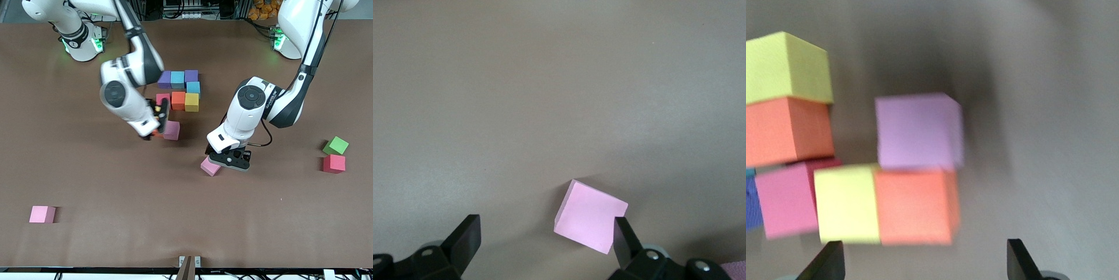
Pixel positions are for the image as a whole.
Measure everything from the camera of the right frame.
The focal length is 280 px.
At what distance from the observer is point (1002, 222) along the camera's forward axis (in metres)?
0.273

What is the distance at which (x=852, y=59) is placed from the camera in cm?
31.3

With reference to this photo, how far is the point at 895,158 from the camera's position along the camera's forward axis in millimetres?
229

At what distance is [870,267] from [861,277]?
17 mm

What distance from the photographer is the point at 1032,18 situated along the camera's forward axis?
26.4 centimetres

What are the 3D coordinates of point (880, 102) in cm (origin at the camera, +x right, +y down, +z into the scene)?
(-4.3, -3.1, 23.2)

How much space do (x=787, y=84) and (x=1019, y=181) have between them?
0.778ft

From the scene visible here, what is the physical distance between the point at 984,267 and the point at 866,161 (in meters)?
0.166

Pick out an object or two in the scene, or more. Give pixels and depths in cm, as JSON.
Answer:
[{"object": "yellow block", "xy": [848, 204], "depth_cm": 24.4}, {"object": "pink block", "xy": [787, 200], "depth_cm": 26.0}]

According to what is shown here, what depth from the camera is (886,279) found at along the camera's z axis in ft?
1.000

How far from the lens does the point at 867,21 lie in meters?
0.309

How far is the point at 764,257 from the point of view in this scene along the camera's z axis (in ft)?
1.128

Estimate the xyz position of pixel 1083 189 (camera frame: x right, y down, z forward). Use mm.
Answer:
(142, 47, 255)

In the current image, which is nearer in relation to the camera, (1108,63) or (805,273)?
(805,273)

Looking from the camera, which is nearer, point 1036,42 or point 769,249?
point 1036,42

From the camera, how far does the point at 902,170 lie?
9.17 inches

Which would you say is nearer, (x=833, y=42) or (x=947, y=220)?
(x=947, y=220)

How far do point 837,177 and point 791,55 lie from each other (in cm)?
12.5
